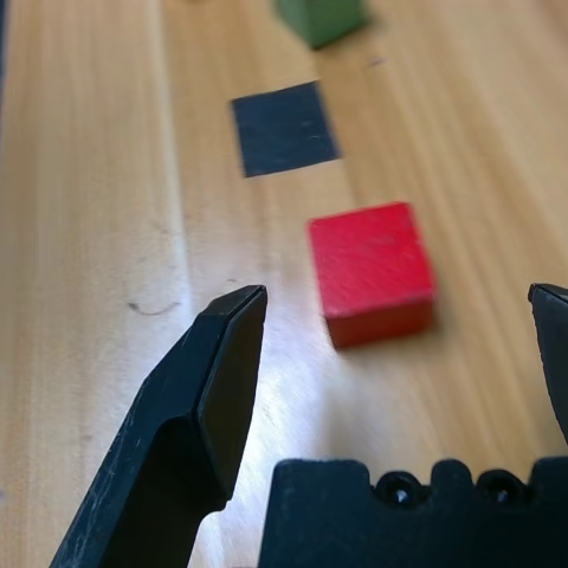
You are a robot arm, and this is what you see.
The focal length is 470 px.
How wide must the gripper open to fit around the red block seen at x=370, y=271?
Answer: 0.040 m.
